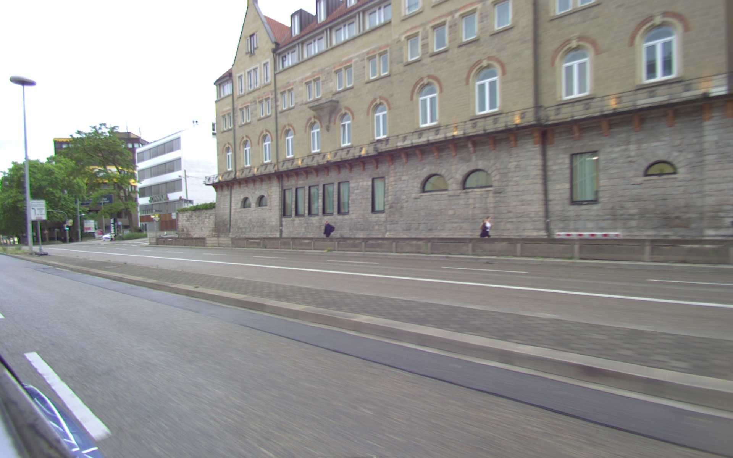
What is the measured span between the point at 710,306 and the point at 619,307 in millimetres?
1361

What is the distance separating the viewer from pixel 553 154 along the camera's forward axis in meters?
18.3

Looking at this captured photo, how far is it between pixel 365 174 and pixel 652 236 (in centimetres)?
1617

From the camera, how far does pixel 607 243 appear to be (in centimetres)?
1366

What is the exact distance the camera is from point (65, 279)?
13.3 m

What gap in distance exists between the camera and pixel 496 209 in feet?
64.0

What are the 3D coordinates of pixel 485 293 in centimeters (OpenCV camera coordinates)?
(269, 139, 825)

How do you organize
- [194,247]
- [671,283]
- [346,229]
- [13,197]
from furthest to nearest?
[13,197] → [194,247] → [346,229] → [671,283]

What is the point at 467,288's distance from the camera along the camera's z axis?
8.93 meters

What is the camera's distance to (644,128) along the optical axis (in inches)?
631

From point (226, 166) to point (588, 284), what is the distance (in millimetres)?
35890

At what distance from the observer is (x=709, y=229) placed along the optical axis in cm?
1461

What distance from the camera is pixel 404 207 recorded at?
76.3ft

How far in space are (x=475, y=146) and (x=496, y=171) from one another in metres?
1.80

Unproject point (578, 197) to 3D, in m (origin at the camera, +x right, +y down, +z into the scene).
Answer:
(10.12, -1.36, 17.74)

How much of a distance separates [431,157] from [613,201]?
9243 mm

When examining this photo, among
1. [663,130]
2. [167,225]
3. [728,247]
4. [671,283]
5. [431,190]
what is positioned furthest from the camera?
[167,225]

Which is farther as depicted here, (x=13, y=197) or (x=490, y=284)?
(x=13, y=197)

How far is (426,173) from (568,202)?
759 cm

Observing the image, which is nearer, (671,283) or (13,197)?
(671,283)

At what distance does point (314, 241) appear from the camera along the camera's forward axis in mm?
23909

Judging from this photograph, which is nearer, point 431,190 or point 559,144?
point 559,144

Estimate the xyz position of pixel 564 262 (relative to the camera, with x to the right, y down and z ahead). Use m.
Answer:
(7.58, 1.26, 14.14)
